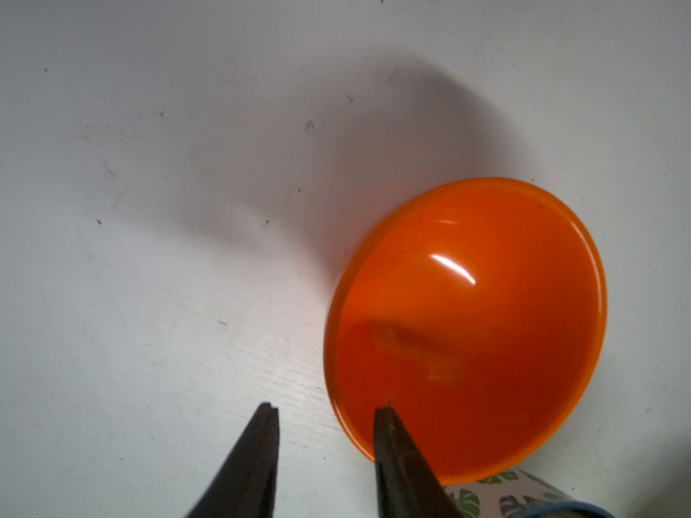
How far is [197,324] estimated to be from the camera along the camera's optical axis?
0.141 m

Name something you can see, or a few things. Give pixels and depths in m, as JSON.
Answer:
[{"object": "lone glossy orange round bowl", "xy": [467, 323], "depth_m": 0.152}]

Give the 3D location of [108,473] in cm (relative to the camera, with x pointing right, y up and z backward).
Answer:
(-12.4, -10.4, -14.6)

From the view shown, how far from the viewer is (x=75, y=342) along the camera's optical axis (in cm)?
13.0

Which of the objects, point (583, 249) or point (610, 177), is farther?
point (610, 177)

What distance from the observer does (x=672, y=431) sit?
0.762 ft

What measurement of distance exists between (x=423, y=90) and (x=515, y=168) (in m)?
0.064

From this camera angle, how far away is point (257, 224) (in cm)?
13.8

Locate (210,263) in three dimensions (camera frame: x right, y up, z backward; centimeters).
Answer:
(-6.5, -0.2, -13.7)

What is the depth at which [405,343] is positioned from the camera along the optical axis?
15.5cm

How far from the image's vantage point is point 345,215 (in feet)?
0.481

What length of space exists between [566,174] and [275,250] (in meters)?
0.165

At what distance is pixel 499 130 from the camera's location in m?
0.155

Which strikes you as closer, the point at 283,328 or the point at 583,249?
the point at 583,249

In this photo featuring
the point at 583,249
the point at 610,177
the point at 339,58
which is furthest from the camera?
the point at 610,177

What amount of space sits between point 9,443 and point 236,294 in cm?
12.7

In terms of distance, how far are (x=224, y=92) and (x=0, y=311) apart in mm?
135

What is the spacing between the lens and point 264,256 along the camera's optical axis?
0.465 ft
